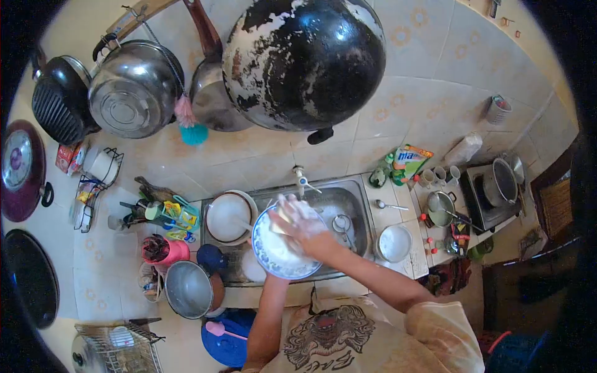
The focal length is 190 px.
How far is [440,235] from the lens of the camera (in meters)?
0.740

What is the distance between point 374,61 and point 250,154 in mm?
460

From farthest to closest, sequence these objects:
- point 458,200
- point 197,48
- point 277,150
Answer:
1. point 458,200
2. point 277,150
3. point 197,48

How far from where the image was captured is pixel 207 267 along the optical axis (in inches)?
23.63

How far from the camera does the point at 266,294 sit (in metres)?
0.446

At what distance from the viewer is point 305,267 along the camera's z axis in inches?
18.00

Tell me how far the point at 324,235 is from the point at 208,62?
428mm

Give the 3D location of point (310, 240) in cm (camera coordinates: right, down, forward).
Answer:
(3.8, 12.2, 43.1)

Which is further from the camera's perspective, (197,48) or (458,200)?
(458,200)

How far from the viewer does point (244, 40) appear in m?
0.189

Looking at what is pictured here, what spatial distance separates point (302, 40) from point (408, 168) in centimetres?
74.6

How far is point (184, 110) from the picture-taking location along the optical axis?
314 mm

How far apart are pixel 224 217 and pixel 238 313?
2.218ft

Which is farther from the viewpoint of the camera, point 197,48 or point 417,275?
point 417,275

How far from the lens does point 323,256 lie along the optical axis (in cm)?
41.5

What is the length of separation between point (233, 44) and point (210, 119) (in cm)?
17.0

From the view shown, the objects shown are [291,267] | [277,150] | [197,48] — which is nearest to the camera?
[197,48]

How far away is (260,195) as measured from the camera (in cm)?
82.2

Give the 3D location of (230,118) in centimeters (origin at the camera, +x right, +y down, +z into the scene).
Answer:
(-12.0, -13.2, 33.5)

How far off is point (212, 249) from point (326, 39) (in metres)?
0.692

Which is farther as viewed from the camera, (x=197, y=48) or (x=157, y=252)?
(x=157, y=252)

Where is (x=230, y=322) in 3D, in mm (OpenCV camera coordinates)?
(-396, 841, 929)

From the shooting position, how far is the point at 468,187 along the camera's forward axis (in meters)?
0.750
